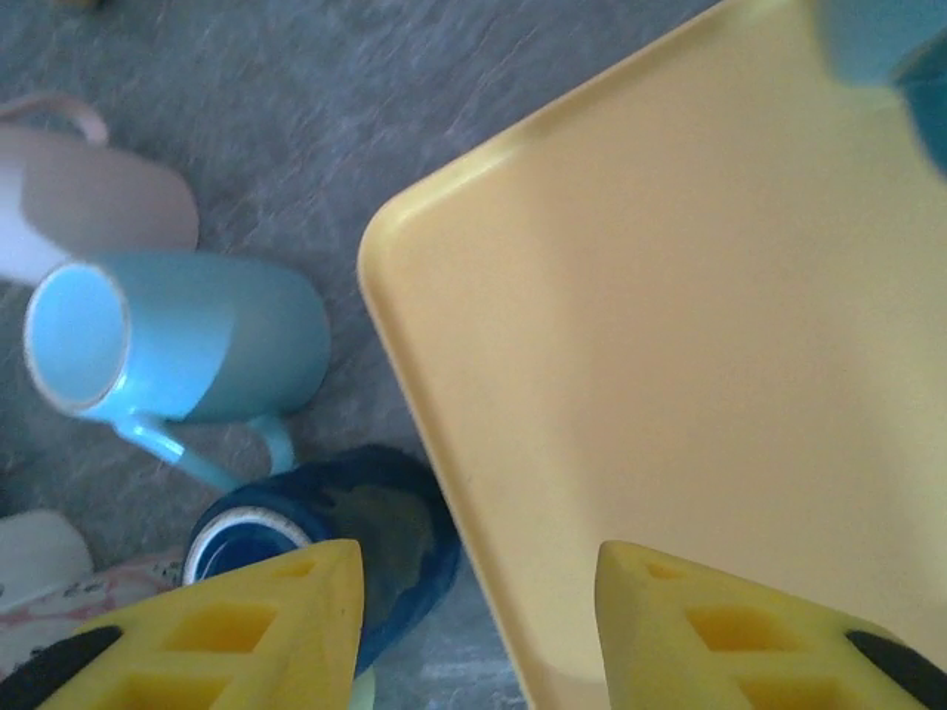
If the light blue mug at (178, 348) and the dark blue mug at (391, 536) swapped places, which one would move rightward in the picture, the light blue mug at (178, 348) or the dark blue mug at (391, 536)? The light blue mug.
If a plate must go to the right of both the dark blue mug at (391, 536) and the light blue mug at (178, 348) in the image, which one must it go beside, the light blue mug at (178, 348) or the dark blue mug at (391, 536)? The dark blue mug.
Cutting away the image from the bottom up, is the dark blue mug at (391, 536) gone before the light blue mug at (178, 348)? Yes.
